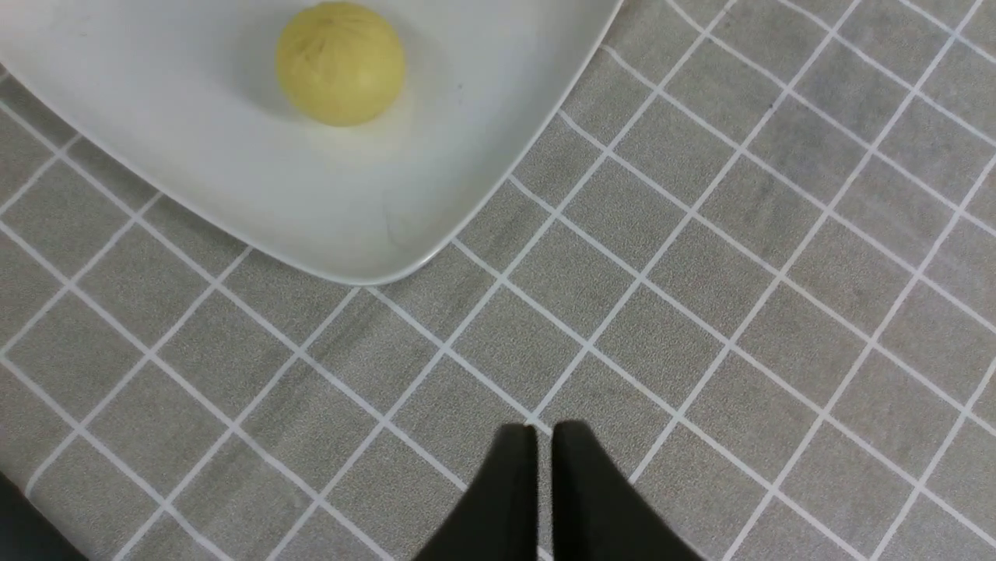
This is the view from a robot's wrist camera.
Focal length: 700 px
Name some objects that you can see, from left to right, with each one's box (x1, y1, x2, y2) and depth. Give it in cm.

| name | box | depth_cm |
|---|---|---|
| white plate | [0, 0, 622, 284] | 32.9 |
| yellow potato | [275, 2, 405, 126] | 29.4 |

